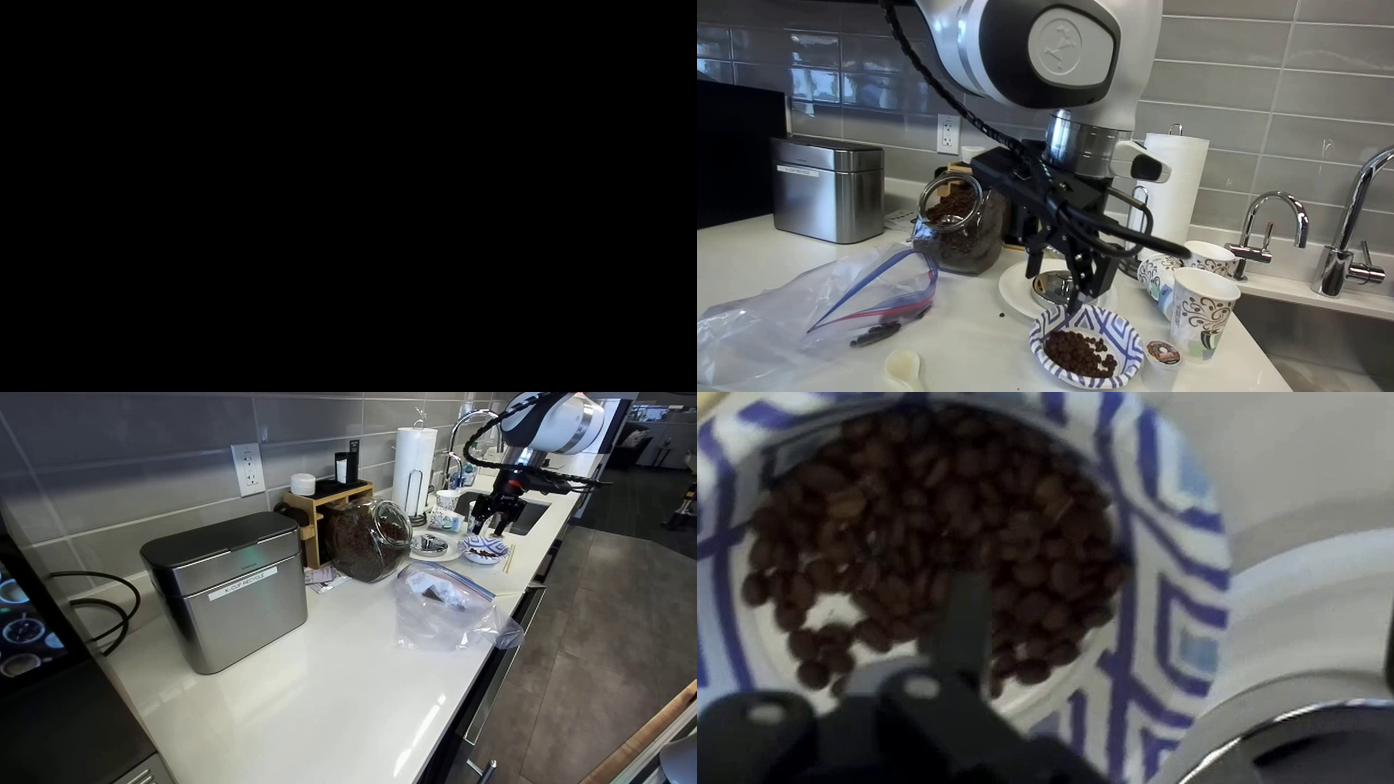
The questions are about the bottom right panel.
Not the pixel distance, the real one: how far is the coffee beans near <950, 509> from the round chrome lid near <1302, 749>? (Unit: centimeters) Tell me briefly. Straight line: 15.3 cm.
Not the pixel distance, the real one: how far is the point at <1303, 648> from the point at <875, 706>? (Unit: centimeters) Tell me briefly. Straight line: 20.5 cm.
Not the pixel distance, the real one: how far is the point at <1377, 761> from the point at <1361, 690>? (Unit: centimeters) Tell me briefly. Straight line: 2.9 cm.
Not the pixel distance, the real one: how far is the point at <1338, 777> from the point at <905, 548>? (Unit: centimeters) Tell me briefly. Straight line: 17.3 cm.
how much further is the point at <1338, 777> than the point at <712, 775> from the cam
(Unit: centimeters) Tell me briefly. Looks like 21.8 cm.
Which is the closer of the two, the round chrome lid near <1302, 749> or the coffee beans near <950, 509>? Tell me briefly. The coffee beans, I think.
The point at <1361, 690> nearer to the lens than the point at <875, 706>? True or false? False
